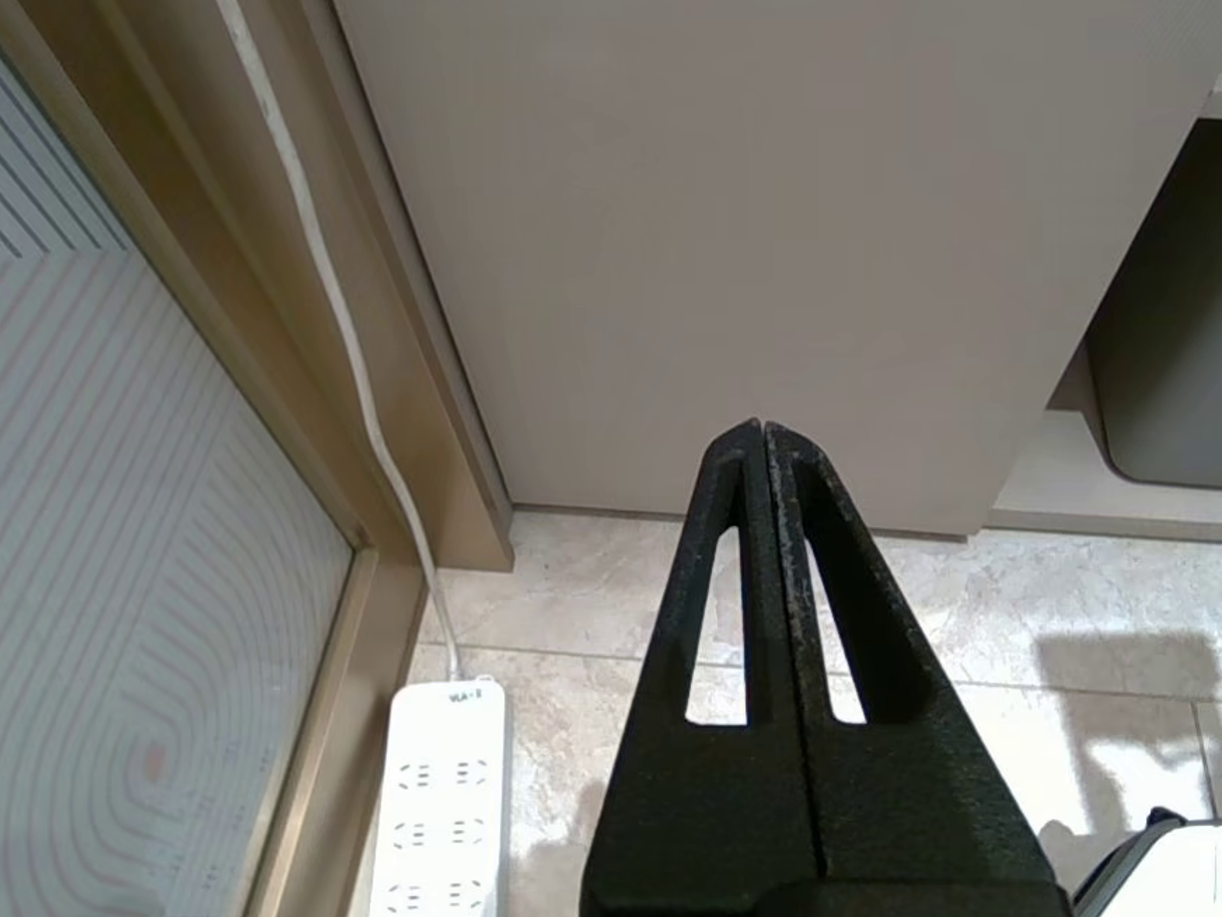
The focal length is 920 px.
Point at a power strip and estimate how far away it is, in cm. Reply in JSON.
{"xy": [439, 812], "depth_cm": 67.5}
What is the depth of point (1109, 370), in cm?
79.9
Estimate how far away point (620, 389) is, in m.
0.655
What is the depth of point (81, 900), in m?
0.424
